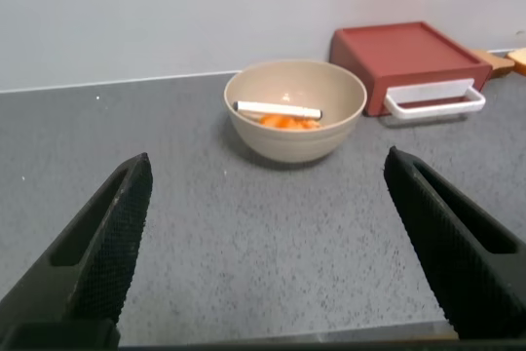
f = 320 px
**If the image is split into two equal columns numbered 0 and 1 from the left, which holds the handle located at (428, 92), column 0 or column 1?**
Column 1

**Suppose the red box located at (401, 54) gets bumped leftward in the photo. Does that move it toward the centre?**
Yes

